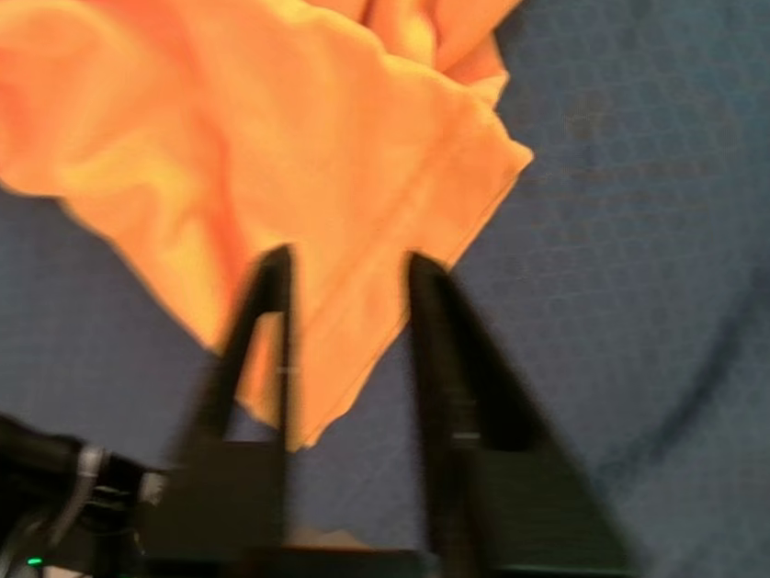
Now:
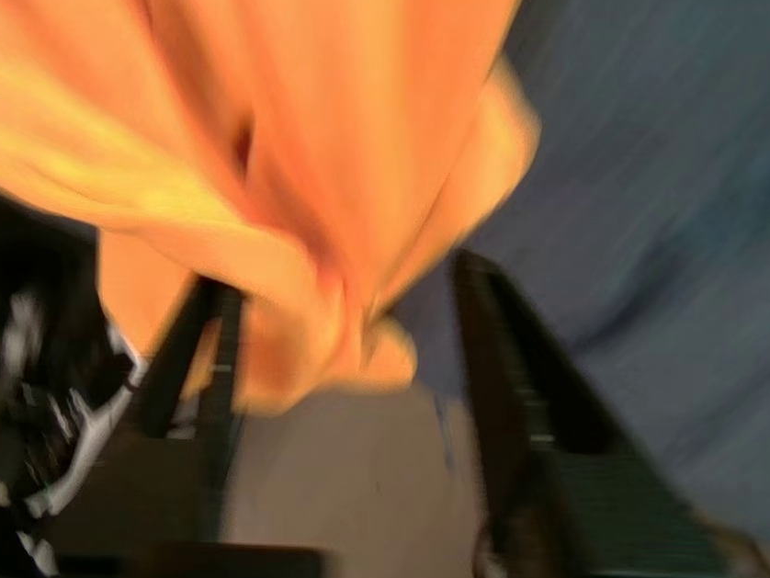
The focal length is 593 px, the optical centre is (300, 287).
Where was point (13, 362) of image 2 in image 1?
[89, 465]
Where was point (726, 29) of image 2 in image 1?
[556, 401]
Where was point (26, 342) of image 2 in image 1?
[100, 451]
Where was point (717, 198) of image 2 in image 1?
hidden
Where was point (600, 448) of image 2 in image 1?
on the gripper
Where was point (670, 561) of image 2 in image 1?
on the gripper
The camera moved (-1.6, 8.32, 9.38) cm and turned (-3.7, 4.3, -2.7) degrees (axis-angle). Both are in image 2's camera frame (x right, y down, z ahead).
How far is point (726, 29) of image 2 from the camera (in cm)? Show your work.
Same point in image 1: (556, 401)
Lens distortion: small
Without the rotation = (556, 401) rotated by (3.7, -4.3, 2.7) degrees = (498, 369)
Shift in y = 369 - 29 = 340 px
Pixels from centre = 369 - 287 = 82 px
Depth = (focal length * move down - pixels from centre * move ahead) / shift = (593 * 8.32 - 82 * 9.38) / 340 = (4933.76 - 769.16) / 340 = 4164.6 / 340 = 12.2 cm
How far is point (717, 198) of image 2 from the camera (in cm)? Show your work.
Same point in image 1: hidden, so can't triangulate
Depth by eye ≈ 13.3 cm
